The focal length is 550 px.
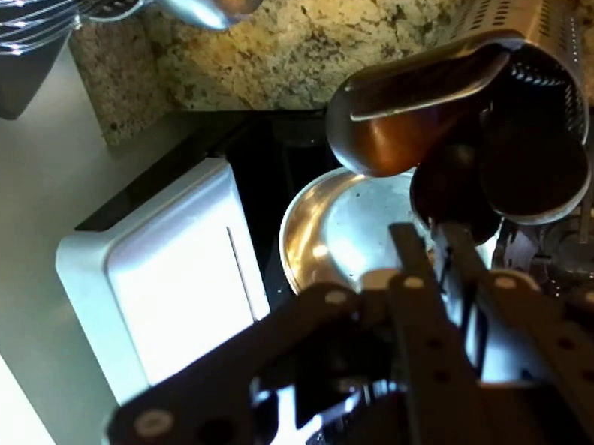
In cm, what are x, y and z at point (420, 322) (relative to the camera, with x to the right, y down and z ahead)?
(2.4, 1.9, 10.4)

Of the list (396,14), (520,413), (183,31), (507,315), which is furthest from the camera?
(183,31)

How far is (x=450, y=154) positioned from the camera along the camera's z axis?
1.214ft

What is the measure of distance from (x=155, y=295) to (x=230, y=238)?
0.386 ft

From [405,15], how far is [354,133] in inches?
9.75

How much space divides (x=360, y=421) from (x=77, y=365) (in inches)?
21.56

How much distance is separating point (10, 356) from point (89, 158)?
20.4 centimetres

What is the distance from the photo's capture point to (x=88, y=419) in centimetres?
58.8

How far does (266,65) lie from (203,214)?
0.624ft

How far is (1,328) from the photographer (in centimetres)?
49.4

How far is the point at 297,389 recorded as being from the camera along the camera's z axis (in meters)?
0.12

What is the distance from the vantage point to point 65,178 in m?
0.55

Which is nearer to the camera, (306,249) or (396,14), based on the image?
(396,14)

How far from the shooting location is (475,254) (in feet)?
0.47

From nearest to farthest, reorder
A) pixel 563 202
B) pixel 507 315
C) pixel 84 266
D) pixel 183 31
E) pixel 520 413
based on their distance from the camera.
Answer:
pixel 520 413 < pixel 507 315 < pixel 563 202 < pixel 84 266 < pixel 183 31

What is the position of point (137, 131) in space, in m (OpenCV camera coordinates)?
(-0.181, -0.103, 0.636)

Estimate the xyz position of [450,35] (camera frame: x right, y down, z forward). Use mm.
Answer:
(122, -148, 428)

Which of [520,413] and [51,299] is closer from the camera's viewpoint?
[520,413]

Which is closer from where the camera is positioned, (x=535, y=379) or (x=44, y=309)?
(x=535, y=379)

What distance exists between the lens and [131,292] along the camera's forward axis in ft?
1.50

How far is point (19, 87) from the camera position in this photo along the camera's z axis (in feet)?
1.44

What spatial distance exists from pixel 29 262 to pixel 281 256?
0.840 ft

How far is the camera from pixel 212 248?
0.55 m
